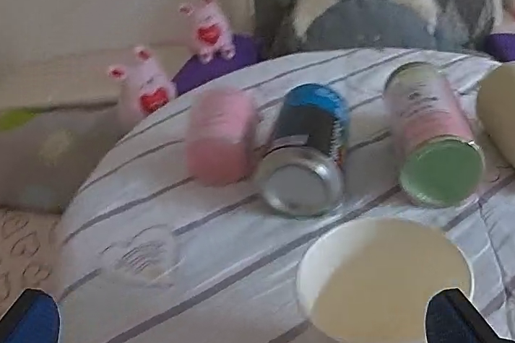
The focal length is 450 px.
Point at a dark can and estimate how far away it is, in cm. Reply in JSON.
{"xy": [299, 176], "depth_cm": 31.4}
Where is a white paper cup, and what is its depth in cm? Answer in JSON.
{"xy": [367, 281], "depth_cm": 17.8}
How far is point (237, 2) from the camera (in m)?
1.21
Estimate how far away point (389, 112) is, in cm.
37.1
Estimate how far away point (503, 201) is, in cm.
30.4
